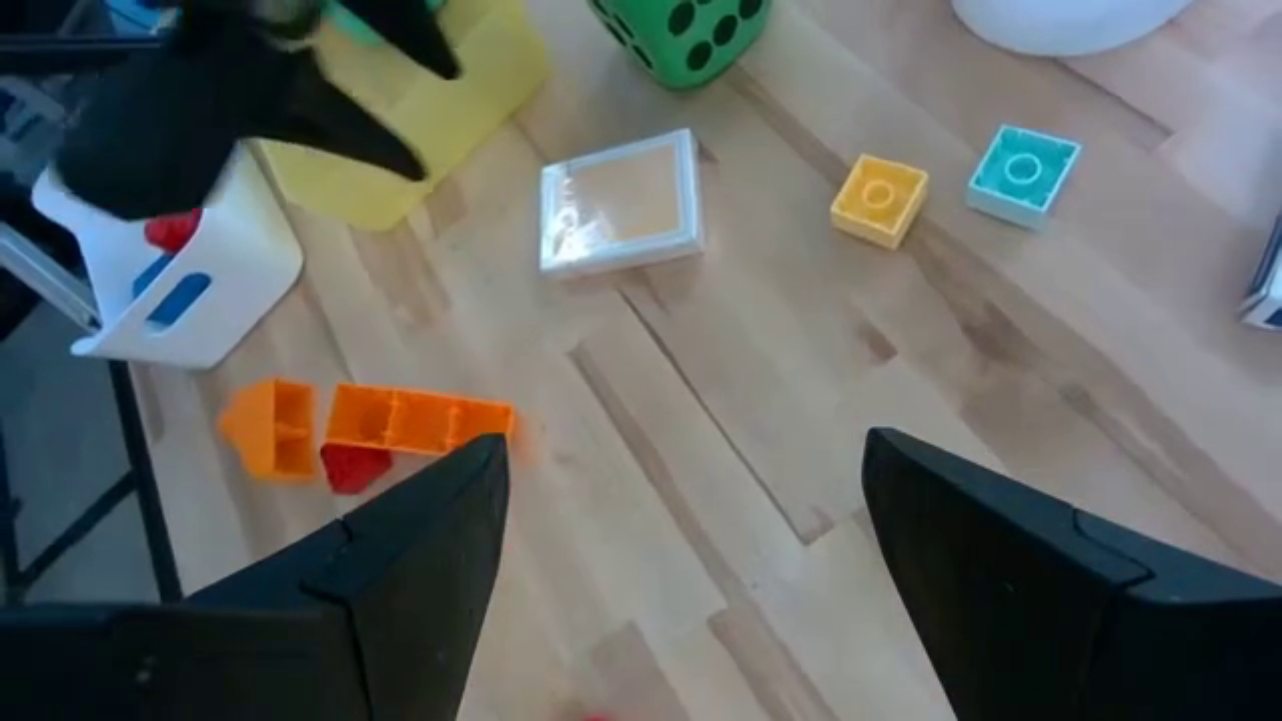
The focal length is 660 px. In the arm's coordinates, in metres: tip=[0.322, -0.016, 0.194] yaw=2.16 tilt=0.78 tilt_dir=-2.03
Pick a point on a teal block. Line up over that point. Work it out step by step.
Teal block: at (1026, 167)
Going straight down, the gripper lands at: (869, 520)
Offset right in the picture ≈ 0.081 m
Offset up in the picture ≈ 0.142 m
Picture right, in the arm's axes = (cos(yaw), sin(yaw)) = (cos(2.16), sin(2.16)) = (-0.556, 0.831)
Picture up, in the arm's axes = (-sin(yaw), cos(yaw)) = (-0.831, -0.556)
Move = offset right * picture right + offset up * picture up = 0.081 * (-0.556, 0.831) + 0.142 * (-0.831, -0.556) = (-0.163, -0.012) m
Goal = tip + move = (0.322, -0.016) + (-0.163, -0.012) = (0.159, -0.028) m
Distance to move = sqrt((-0.163)^2 + (-0.012)^2) = 0.163 m
Lined up before moving (within 0.02 m)? 0.163 >= 0.02, so no
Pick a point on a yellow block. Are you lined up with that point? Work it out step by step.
Yellow block: at (884, 191)
Going straight down, the gripper lands at: (869, 520)
Offset right in the picture ≈ 0.023 m
Offset up in the picture ≈ 0.143 m
Picture right, in the arm's axes = (cos(yaw), sin(yaw)) = (cos(2.16), sin(2.16)) = (-0.556, 0.831)
Picture up, in the arm's axes = (-sin(yaw), cos(yaw)) = (-0.831, -0.556)
Move = offset right * picture right + offset up * picture up = 0.023 * (-0.556, 0.831) + 0.143 * (-0.831, -0.556) = (-0.132, -0.060) m
Goal = tip + move = (0.322, -0.016) + (-0.132, -0.060) = (0.190, -0.076) m
Distance to move = sqrt((-0.132)^2 + (-0.060)^2) = 0.145 m
Lined up (within 0.02 m)? 0.145 >= 0.02, so no
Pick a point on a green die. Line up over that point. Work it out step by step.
Green die: at (684, 37)
Going straight down, the gripper lands at: (869, 520)
Offset right in the picture ≈ -0.059 m
Offset up in the picture ≈ 0.237 m
Picture right, in the arm's axes = (cos(yaw), sin(yaw)) = (cos(2.16), sin(2.16)) = (-0.556, 0.831)
Picture up, in the arm's axes = (-sin(yaw), cos(yaw)) = (-0.831, -0.556)
Move = offset right * picture right + offset up * picture up = -0.059 * (-0.556, 0.831) + 0.237 * (-0.831, -0.556) = (-0.164, -0.181) m
Goal = tip + move = (0.322, -0.016) + (-0.164, -0.181) = (0.158, -0.197) m
Distance to move = sqrt((-0.164)^2 + (-0.181)^2) = 0.244 m
Lined up before moving (within 0.02 m)? 0.244 >= 0.02, so no
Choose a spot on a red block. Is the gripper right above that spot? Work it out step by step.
Red block: at (357, 463)
Going straight down, the gripper lands at: (869, 520)
Offset right in the picture ≈ -0.278 m
Offset up in the picture ≈ 0.036 m
Picture right, in the arm's axes = (cos(yaw), sin(yaw)) = (cos(2.16), sin(2.16)) = (-0.556, 0.831)
Picture up, in the arm's axes = (-sin(yaw), cos(yaw)) = (-0.831, -0.556)
Move = offset right * picture right + offset up * picture up = -0.278 * (-0.556, 0.831) + 0.036 * (-0.831, -0.556) = (0.125, -0.251) m
Goal = tip + move = (0.322, -0.016) + (0.125, -0.251) = (0.447, -0.267) m
Distance to move = sqrt(0.125^2 + (-0.251)^2) = 0.280 m
Lined up (within 0.02 m)? 0.280 >= 0.02, so no
